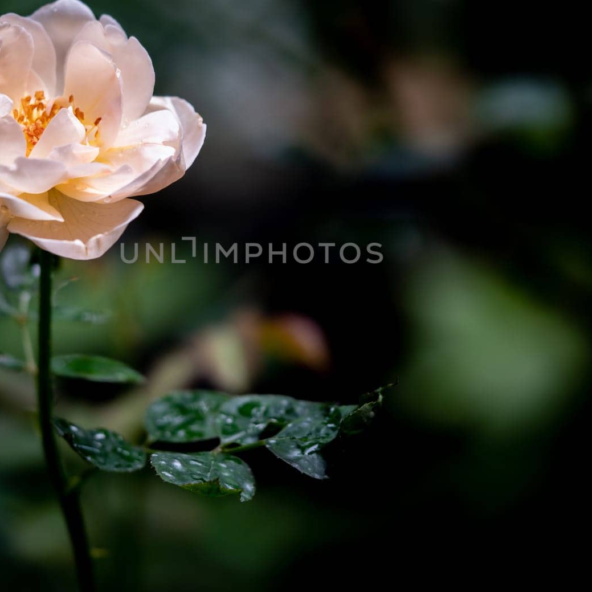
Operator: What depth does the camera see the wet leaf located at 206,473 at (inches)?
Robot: 10.6 inches
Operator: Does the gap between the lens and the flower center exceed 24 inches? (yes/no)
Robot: no
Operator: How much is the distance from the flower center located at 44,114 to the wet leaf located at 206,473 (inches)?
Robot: 4.4 inches
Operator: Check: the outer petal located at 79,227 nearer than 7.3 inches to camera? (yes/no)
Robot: no
